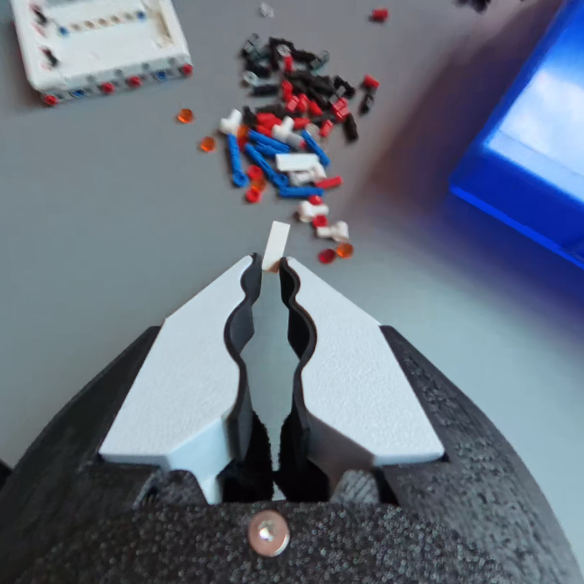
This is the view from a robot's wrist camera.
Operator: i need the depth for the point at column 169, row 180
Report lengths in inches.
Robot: 7.5
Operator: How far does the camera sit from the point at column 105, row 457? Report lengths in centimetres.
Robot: 6.2
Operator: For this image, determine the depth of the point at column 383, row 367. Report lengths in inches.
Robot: 3.3
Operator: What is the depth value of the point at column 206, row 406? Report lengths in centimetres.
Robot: 7.2
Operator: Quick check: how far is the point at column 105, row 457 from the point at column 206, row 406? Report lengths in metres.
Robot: 0.020
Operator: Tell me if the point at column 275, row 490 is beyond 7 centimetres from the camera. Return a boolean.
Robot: True
